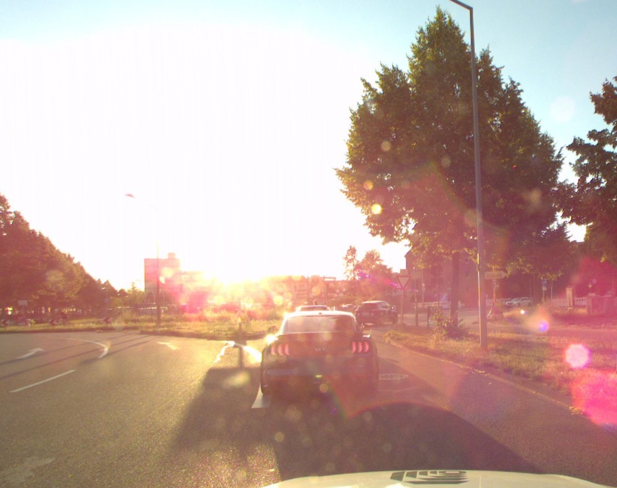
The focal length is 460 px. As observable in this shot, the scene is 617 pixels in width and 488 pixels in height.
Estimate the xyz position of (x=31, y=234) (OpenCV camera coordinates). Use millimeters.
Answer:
(-29223, -531, 61269)

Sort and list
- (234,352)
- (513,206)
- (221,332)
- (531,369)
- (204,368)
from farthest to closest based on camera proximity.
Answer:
(221,332) > (234,352) > (513,206) > (204,368) > (531,369)

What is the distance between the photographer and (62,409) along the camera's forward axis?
7699 mm

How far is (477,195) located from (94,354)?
13318mm

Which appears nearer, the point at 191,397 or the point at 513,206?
the point at 191,397

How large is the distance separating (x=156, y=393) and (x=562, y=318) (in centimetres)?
2245

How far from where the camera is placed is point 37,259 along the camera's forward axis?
6036cm

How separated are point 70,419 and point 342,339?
146 inches

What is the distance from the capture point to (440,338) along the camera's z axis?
16377 mm

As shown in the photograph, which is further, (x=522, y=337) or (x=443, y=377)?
(x=522, y=337)

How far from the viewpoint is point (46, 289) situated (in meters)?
61.7

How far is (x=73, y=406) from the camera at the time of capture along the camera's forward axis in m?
7.84

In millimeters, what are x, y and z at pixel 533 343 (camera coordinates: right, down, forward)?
(6582, 2845, 12287)

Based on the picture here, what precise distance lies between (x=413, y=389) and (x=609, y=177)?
5.17 m

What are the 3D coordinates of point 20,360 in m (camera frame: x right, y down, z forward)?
(-8.09, 3.49, 15.89)

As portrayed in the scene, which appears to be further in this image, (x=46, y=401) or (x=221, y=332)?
(x=221, y=332)

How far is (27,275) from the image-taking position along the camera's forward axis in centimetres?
5855

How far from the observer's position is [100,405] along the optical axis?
7.82 m

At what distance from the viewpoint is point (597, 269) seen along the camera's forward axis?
53630mm

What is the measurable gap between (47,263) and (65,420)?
59780mm

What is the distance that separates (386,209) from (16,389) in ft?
36.2

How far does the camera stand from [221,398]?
7.78 meters

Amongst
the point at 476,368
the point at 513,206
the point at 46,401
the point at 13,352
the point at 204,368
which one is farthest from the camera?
the point at 13,352
